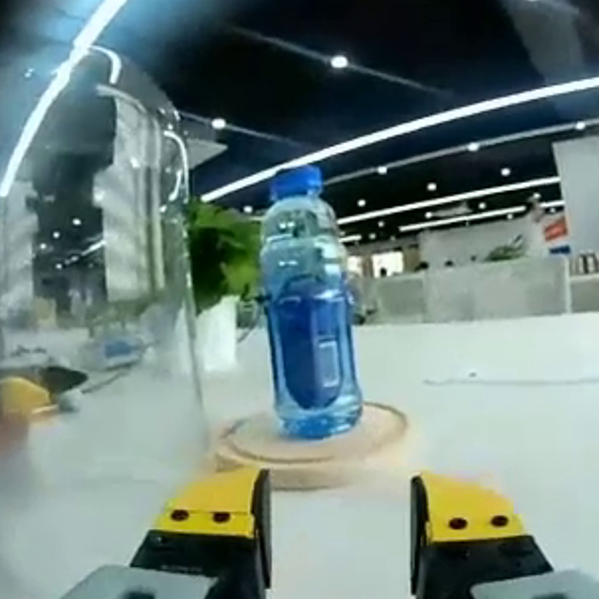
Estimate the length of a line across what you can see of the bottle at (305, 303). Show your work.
Actual size ≈ 6.1 cm
Edges: (266, 308), (349, 298)
Size in the image = sqrt((349 - 266)^2 + (308 - 298)^2) = 84 px
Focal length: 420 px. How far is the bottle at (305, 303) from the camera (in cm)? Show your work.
Distance from the camera = focal length * actual size / size in the image = 420 * 6.1 / 84 = 30.5 cm
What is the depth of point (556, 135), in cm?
459.3
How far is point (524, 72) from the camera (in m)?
3.30
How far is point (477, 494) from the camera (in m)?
0.09
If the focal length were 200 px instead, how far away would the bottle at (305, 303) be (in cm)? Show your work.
Distance from the camera = focal length * actual size / size in the image = 200 * 6.1 / 84 = 14.5 cm
